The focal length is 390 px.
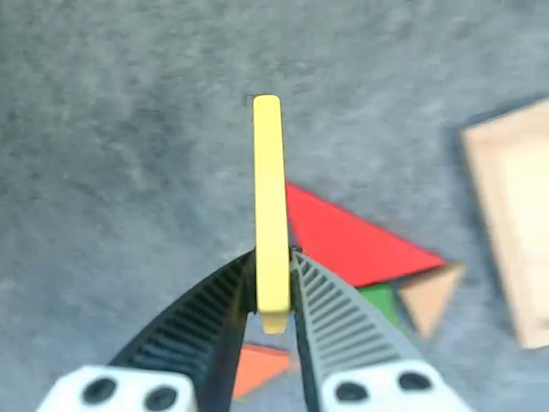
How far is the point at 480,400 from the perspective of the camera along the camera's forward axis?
0.218 m

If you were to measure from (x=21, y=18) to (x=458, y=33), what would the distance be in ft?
0.725

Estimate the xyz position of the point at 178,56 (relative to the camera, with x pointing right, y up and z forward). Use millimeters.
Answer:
(-48, 76, 197)

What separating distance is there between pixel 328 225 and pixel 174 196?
8.7 cm

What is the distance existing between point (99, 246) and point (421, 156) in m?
0.186

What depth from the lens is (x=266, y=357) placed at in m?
0.222

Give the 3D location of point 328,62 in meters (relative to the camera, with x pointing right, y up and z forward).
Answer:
(0.027, 0.069, 0.187)

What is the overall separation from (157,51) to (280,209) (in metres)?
0.131

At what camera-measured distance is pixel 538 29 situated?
0.560ft

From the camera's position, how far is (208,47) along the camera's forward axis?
194 millimetres

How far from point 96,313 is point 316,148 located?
169mm

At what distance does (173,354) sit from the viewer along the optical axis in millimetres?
85

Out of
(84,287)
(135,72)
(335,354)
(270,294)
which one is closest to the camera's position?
(335,354)

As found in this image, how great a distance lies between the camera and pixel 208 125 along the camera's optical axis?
203mm

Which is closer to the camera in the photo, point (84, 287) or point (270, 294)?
point (270, 294)

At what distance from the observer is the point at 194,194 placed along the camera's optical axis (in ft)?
0.699

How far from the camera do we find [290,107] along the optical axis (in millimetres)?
195

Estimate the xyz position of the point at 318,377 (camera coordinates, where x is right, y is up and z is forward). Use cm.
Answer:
(0.9, -3.4, 7.7)

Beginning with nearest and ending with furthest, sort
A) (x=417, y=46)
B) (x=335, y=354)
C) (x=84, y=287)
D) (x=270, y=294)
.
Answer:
(x=335, y=354)
(x=270, y=294)
(x=417, y=46)
(x=84, y=287)

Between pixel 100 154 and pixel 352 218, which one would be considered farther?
pixel 100 154

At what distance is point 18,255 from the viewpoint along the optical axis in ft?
0.786

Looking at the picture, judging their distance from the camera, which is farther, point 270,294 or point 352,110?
point 352,110

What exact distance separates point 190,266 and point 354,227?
97 mm
